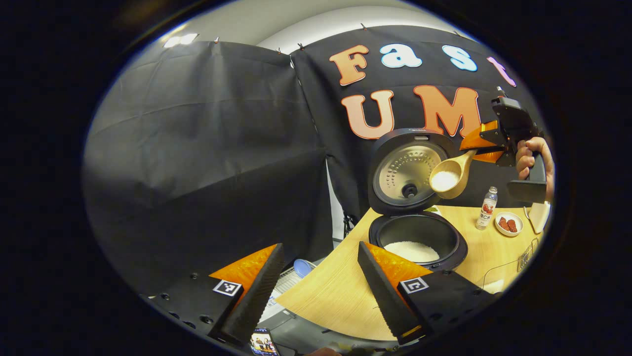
The z-distance from the camera to the rice cooker seen at [417, 237] is 363 millimeters.
Between pixel [211, 159] and pixel [413, 257], the lens is nearest to pixel [413, 257].
Looking at pixel [269, 102] and pixel [203, 97], what sits nearer the lens is pixel [203, 97].
The camera is separated from pixel [265, 188] by 687 millimeters.
In this image, the depth of pixel [251, 153] is roughly 626 millimeters.
The camera is separated from pixel [334, 74] by 804 millimeters.
The vector from pixel [265, 188] to the rice cooker seen at [417, 237] has a length of 634 millimeters.
